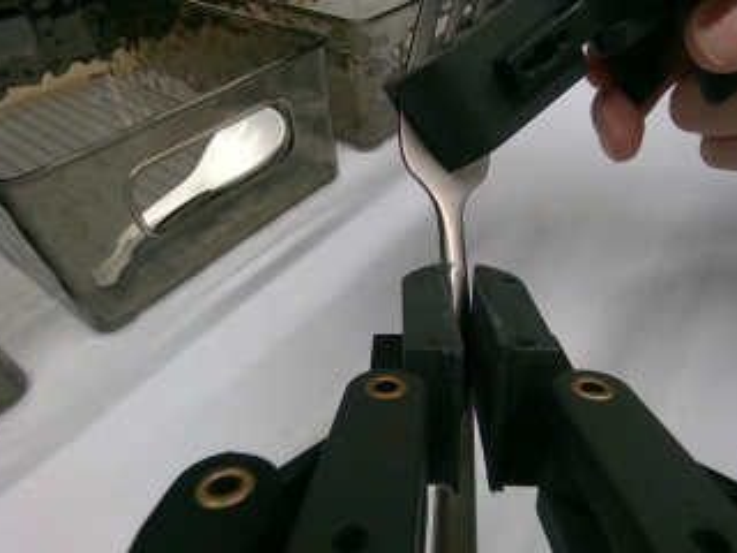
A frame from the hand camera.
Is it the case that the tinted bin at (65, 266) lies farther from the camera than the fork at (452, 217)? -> yes
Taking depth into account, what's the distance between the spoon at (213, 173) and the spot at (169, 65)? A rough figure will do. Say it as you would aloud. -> eighteen centimetres
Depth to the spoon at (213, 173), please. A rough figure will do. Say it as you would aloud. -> twenty-two centimetres
